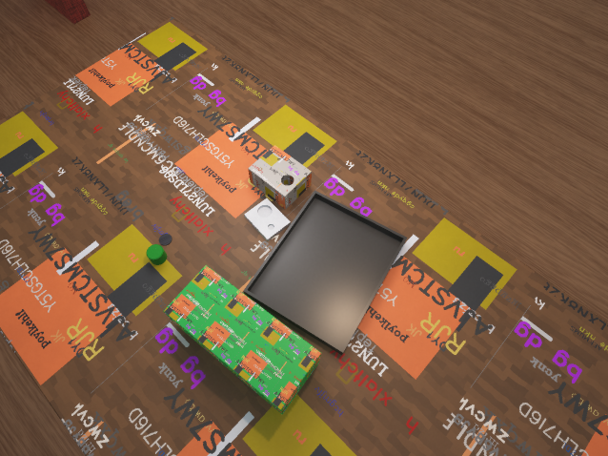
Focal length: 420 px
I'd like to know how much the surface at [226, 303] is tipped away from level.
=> 0°
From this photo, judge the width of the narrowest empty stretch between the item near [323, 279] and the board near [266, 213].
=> 0.5 centimetres
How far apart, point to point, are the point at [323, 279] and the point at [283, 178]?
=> 18.1 centimetres
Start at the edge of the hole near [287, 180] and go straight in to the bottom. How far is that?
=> 2.7 centimetres
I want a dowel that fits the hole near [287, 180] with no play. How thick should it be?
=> 2.2 centimetres
